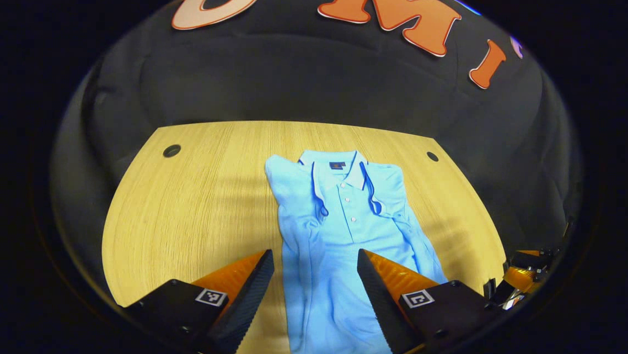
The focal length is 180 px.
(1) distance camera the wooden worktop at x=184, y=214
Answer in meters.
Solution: About 0.270 meters
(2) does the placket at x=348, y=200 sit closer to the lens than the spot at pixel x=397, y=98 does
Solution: Yes
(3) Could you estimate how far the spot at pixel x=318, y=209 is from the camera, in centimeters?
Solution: About 31.8 centimeters
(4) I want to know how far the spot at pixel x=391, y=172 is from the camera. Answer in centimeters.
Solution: About 43.9 centimeters
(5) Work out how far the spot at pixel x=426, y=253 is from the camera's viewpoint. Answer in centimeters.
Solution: About 27.2 centimeters
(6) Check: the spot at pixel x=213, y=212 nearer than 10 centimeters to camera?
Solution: No
